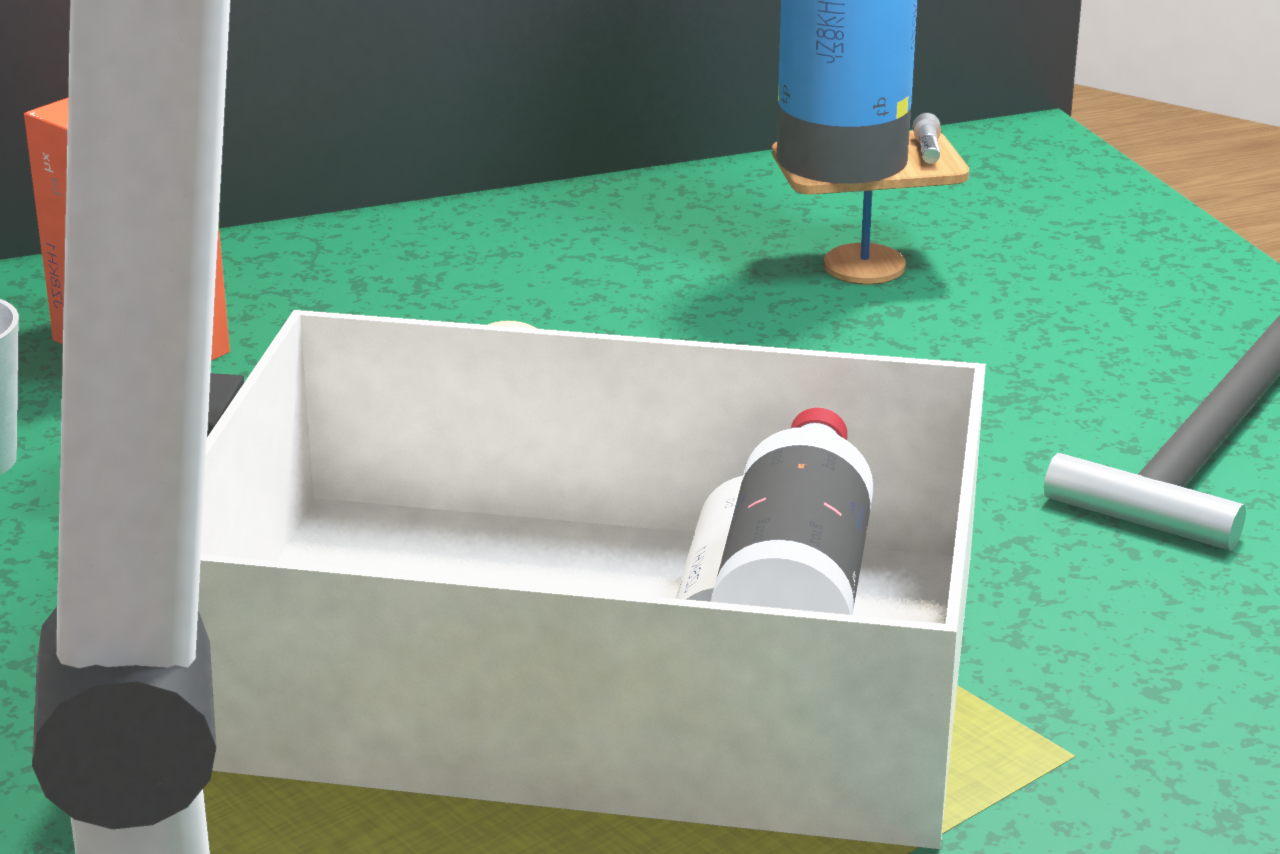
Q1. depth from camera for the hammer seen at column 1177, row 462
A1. 1.40m

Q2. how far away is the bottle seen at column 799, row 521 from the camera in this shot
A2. 1.14m

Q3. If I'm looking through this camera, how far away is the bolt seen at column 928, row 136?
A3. 1.64m

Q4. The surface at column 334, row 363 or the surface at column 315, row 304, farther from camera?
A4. the surface at column 315, row 304

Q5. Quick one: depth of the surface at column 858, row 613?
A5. 1.30m

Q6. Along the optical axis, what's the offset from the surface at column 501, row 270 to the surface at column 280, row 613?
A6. -0.55m

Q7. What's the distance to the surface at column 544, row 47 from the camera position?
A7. 1.77m

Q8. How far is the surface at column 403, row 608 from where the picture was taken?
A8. 1.12m

